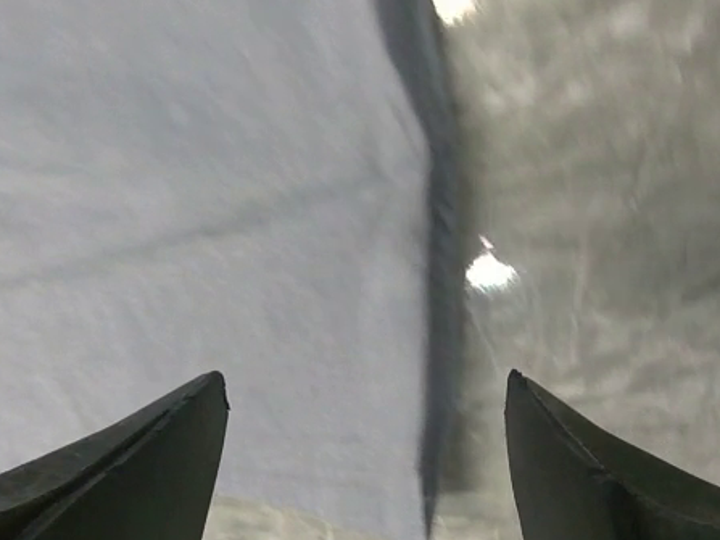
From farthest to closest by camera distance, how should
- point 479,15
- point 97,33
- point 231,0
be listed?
point 97,33 > point 231,0 > point 479,15

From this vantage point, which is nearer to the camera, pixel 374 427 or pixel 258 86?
pixel 258 86

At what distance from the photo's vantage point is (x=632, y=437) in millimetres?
185

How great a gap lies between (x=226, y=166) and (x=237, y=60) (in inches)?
1.31

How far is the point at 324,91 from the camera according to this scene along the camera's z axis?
18.7 cm

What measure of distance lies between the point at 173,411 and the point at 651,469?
3.19 inches

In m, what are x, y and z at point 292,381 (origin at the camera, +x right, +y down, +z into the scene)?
(-0.024, 0.040, 0.228)

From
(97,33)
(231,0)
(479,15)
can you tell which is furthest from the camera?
(97,33)

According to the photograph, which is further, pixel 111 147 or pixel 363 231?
pixel 111 147

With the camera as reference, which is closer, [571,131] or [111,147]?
[571,131]

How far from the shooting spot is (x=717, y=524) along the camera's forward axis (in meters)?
0.060

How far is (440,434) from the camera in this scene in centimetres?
21.1

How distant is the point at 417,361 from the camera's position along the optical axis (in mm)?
205

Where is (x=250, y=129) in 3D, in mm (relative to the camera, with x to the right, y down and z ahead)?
(-34, -43, 201)

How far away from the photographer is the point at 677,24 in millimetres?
147

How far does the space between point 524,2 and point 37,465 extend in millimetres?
145

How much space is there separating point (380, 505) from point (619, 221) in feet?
0.442

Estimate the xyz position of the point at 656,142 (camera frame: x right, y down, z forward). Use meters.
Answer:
(0.074, -0.032, 0.157)

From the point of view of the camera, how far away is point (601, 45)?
0.155 m

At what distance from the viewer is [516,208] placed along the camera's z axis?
0.578ft

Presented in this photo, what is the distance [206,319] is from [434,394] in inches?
3.47

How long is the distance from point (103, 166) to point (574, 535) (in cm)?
19.9

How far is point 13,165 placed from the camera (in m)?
0.244
